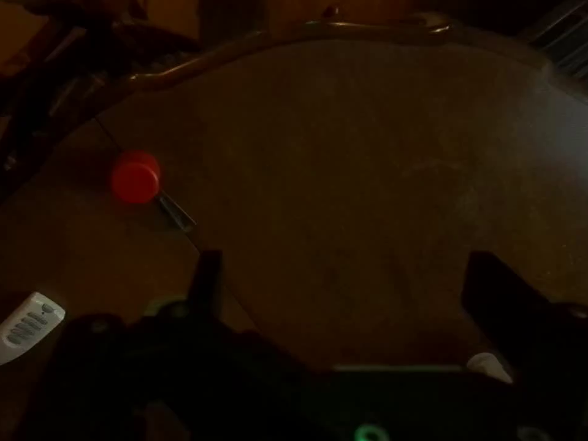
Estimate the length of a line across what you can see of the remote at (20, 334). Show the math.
Actual size ~ 4.9 cm
Endpoints: (6, 319), (32, 346)
Apparent size = sqrt((32 - 6)**2 + (346 - 319)**2) = 37 px
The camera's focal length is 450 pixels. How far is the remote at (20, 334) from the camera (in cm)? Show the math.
Depth = focal length * actual size / apparent size = 450 * 4.9 / 37 = 59.6 cm
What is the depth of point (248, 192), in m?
0.56
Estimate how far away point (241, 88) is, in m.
0.50
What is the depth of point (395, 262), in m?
0.64
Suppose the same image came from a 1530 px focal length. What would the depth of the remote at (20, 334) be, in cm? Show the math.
Depth = focal length * actual size / apparent size = 1530 * 4.9 / 37 = 202.6 cm
